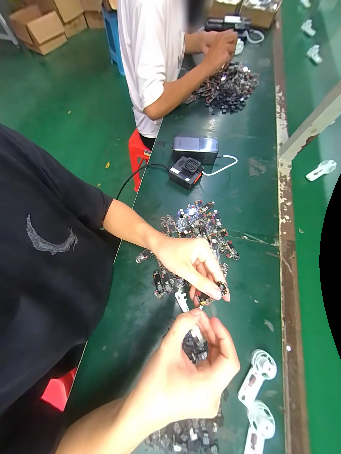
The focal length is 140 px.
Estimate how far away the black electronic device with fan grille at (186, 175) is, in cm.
41.4
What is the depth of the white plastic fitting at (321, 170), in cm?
43.1
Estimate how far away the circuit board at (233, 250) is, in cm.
35.6
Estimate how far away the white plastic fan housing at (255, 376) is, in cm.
26.5
